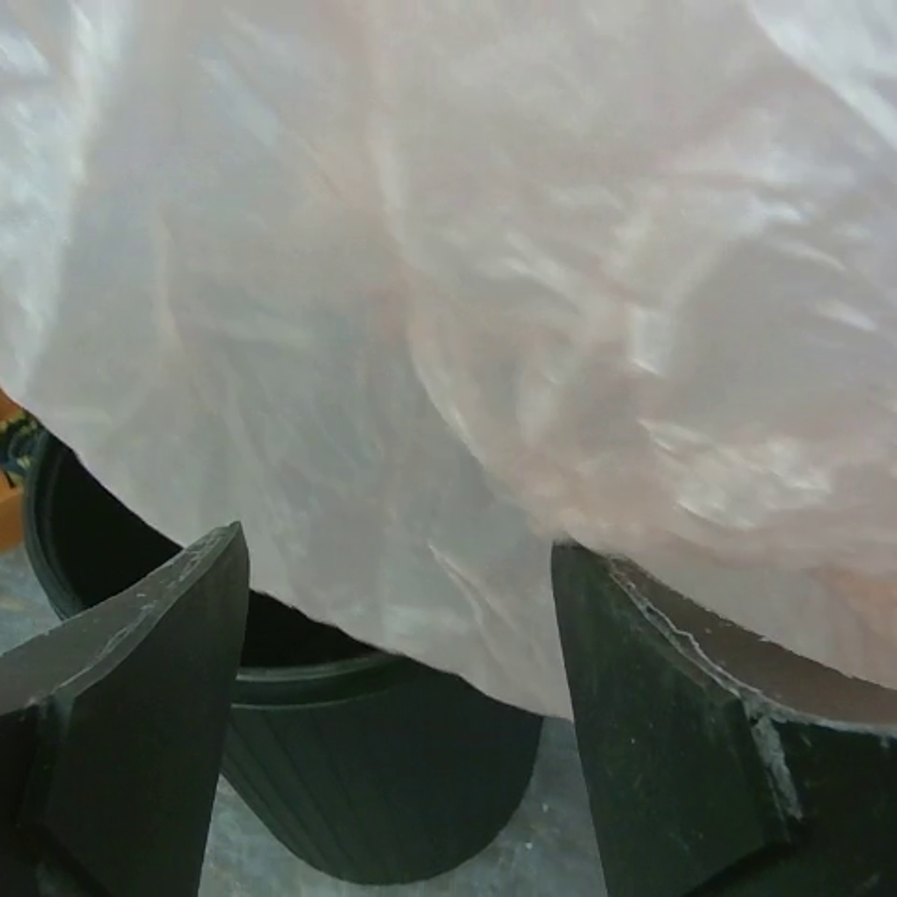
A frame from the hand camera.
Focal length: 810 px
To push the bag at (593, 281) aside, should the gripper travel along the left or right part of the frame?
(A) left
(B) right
B
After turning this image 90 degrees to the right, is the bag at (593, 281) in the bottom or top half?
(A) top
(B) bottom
B
